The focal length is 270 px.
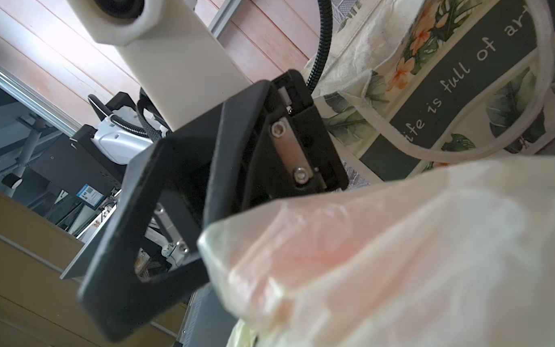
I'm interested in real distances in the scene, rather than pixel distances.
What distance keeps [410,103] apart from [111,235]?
0.327 metres

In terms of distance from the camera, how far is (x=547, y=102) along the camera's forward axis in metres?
0.298

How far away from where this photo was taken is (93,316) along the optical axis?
0.221ft

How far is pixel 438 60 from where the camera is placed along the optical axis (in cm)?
30.7

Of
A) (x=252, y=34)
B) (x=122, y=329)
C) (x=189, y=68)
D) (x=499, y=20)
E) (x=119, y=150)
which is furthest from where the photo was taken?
(x=252, y=34)

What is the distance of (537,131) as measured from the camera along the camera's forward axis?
30.5 centimetres

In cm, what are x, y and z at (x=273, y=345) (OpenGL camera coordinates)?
(-0.1, -4.2, -7.1)

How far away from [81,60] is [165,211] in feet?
2.719

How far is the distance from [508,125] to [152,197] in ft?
1.259

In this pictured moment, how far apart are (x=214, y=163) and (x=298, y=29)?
671 millimetres

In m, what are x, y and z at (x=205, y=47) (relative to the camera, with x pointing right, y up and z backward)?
(-0.035, 0.056, -0.127)

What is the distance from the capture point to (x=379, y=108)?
0.317 metres

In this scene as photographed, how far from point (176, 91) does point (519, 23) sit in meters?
0.349

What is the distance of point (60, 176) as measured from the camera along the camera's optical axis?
0.893m

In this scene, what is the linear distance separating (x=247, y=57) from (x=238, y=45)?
0.114ft

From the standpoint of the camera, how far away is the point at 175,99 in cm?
13.4

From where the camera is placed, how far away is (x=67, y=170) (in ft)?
2.957

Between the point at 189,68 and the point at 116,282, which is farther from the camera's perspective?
the point at 189,68

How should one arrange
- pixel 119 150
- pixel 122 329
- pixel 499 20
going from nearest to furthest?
pixel 122 329
pixel 499 20
pixel 119 150

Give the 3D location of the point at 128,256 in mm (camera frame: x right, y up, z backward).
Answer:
(-45, -23, -82)

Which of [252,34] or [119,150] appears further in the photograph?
[252,34]

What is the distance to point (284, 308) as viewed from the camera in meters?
0.068

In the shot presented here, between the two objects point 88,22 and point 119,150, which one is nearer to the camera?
point 88,22
